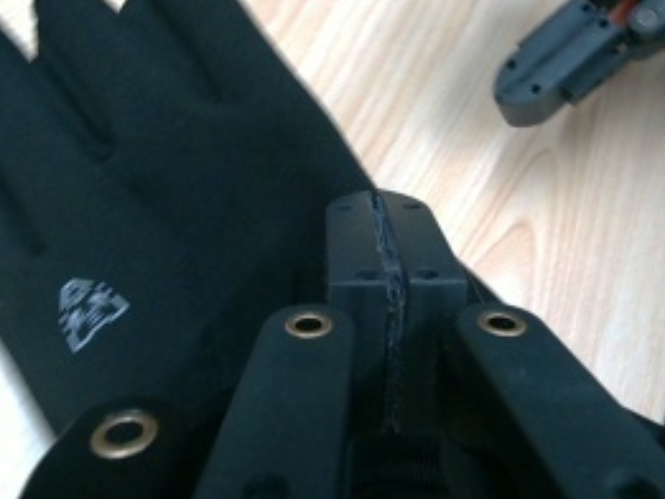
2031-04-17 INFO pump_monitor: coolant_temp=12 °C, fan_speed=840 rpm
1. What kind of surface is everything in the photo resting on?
Everything is resting on a light surface with a wood-grain pattern.
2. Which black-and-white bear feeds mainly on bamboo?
The giant panda
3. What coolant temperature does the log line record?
The log line records a coolant temperature of 12 °C.
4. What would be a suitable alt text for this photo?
Dark gripper jaws close together beside a black fabric item with a pale printed mark, on a pale wood-grain surface.
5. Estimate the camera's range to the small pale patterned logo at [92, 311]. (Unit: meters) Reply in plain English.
Close to 0.139 meters.
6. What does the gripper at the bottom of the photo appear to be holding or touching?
A black glove
